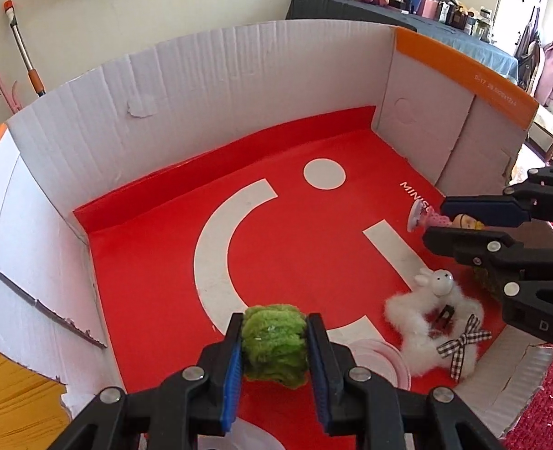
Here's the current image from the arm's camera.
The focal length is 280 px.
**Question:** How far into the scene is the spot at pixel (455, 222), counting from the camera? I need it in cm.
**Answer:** About 13.9 cm

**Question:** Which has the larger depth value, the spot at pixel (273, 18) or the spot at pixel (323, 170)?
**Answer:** The spot at pixel (273, 18)

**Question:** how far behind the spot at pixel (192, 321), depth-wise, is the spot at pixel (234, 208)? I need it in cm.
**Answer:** About 4.8 cm

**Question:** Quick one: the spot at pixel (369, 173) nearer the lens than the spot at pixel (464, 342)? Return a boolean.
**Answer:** False

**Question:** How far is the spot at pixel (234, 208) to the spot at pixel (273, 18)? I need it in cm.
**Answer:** About 126.8 cm

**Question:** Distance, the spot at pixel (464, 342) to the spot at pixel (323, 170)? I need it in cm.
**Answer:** About 15.4 cm

